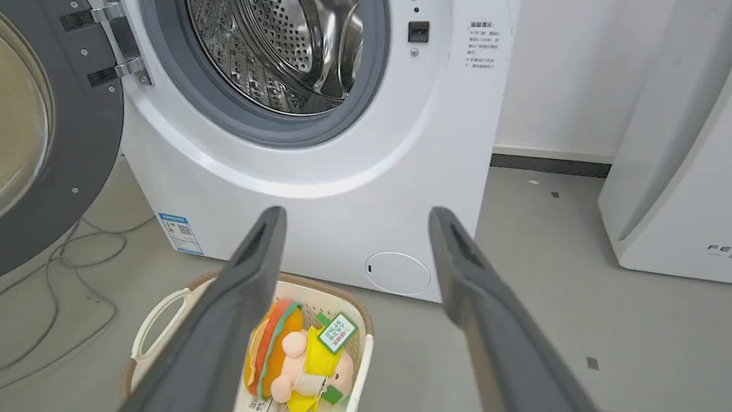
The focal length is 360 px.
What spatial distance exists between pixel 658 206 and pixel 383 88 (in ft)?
1.746

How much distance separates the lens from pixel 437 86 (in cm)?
41.9

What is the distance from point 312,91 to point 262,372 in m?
0.628

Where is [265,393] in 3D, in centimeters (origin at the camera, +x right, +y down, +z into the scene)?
(-14.6, 27.2, 52.1)

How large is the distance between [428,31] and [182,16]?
14.62 inches

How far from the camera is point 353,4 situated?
28.71 inches

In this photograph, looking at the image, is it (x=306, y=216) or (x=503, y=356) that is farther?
(x=306, y=216)

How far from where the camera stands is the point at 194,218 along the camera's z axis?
0.687m

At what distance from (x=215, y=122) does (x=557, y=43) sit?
748 millimetres

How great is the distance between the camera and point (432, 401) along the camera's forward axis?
0.560m

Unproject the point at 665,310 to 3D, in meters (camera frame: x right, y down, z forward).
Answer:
(0.543, 0.190, 0.663)

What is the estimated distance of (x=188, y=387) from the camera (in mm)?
61

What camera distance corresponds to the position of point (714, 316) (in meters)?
0.647

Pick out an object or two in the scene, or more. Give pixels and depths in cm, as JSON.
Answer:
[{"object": "white FEELBAIRD appliance", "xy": [711, 156], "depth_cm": 53.3}]

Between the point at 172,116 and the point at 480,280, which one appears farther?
the point at 172,116

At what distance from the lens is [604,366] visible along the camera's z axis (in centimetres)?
59.3

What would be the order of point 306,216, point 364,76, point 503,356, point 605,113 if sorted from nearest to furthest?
point 503,356
point 364,76
point 306,216
point 605,113

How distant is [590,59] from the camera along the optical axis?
2.639 feet
